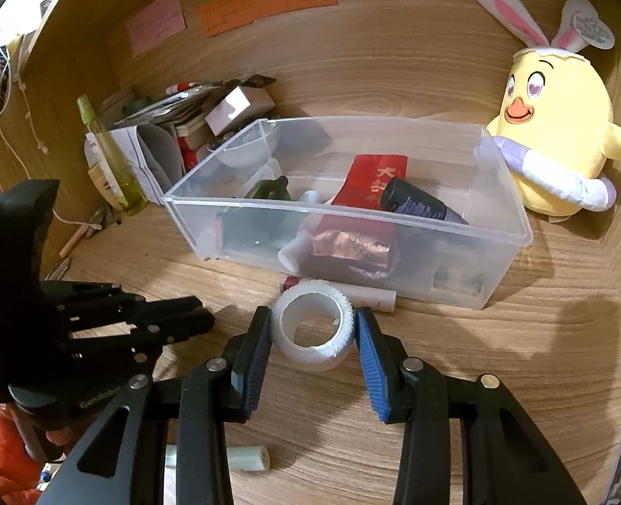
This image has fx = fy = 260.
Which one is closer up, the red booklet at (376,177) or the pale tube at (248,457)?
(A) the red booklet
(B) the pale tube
B

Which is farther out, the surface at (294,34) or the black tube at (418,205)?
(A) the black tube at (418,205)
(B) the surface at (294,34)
B

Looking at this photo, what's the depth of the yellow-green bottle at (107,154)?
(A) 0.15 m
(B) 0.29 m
B

